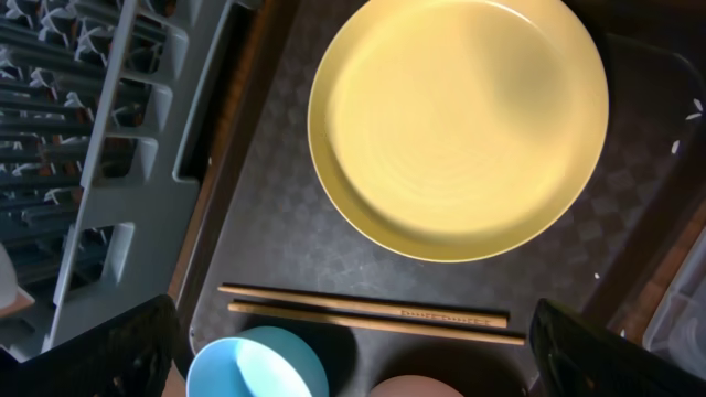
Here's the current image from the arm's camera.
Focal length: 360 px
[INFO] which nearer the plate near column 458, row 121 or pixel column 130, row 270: The plate near column 458, row 121.
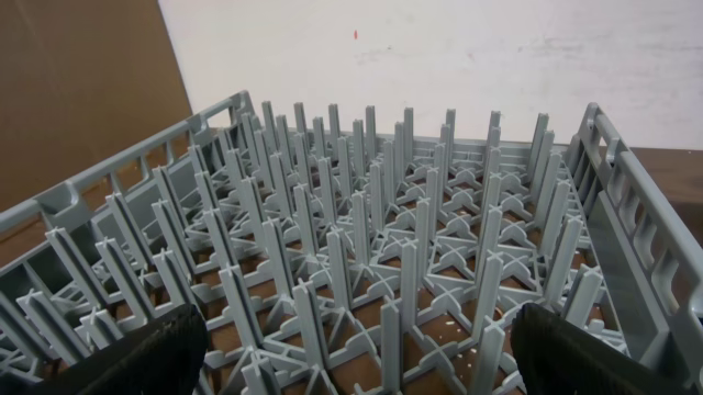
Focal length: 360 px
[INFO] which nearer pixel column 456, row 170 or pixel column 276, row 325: Pixel column 276, row 325.
